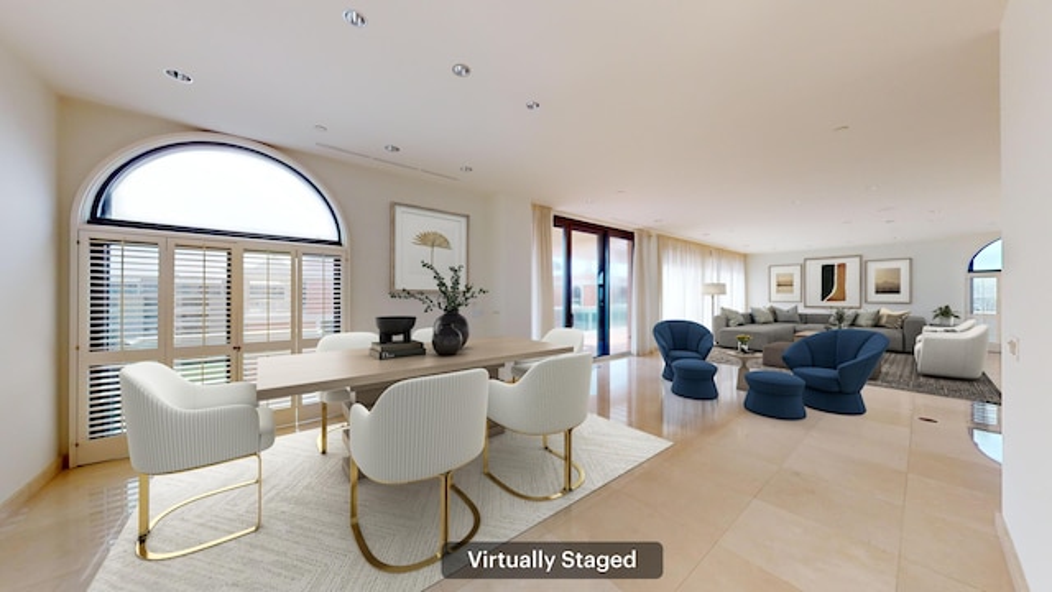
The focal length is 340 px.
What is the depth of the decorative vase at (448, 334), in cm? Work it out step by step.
Edge pixels: (447, 316), (447, 356)
Real size ~ 26.6 cm
Apparent size = 356 - 316 = 40 px
Depth = focal length * real size / apparent size = 340 * 26.6 / 40 = 226.1 cm
